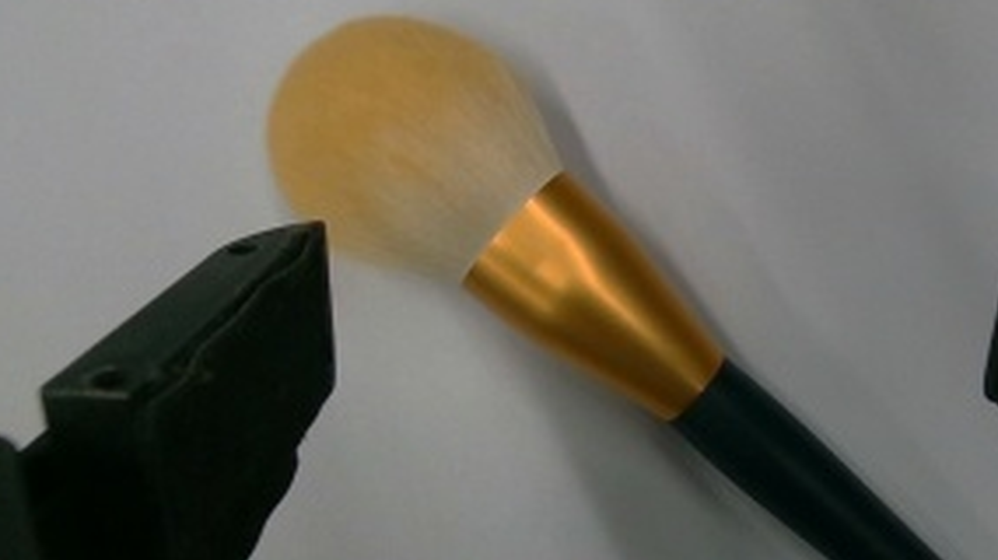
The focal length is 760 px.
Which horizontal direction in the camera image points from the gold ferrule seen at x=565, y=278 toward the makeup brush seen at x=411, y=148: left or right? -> left
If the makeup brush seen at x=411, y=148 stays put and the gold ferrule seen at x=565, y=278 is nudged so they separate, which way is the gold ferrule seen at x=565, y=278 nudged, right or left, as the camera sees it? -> right
